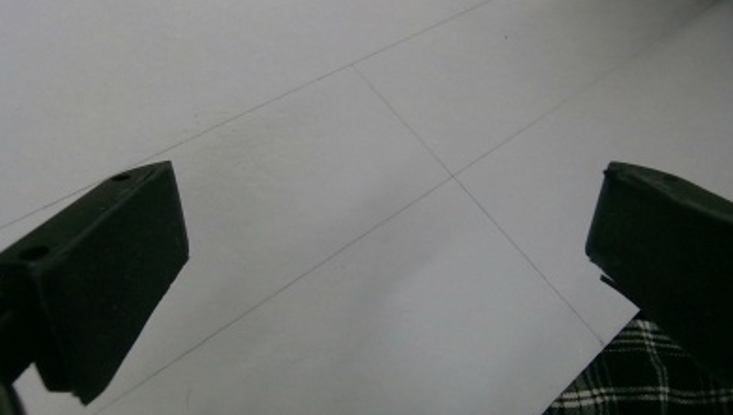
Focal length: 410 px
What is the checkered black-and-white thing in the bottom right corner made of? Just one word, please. Fabric
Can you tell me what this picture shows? Two black gripper jaws are held over a white surface marked with thin straight lines, with a bit of black-and-white plaid fabric in the bottom right corner.
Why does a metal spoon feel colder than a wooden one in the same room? Metal conducts heat away from your hand faster than wood does.
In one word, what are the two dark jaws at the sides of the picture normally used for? Gripping
Is it the surface at (322,47) or the surface at (169,133) that's farther from the camera? Answer in a sentence. Between the surface at (322,47) and the surface at (169,133), the greater distance from the camera belongs to the surface at (322,47).
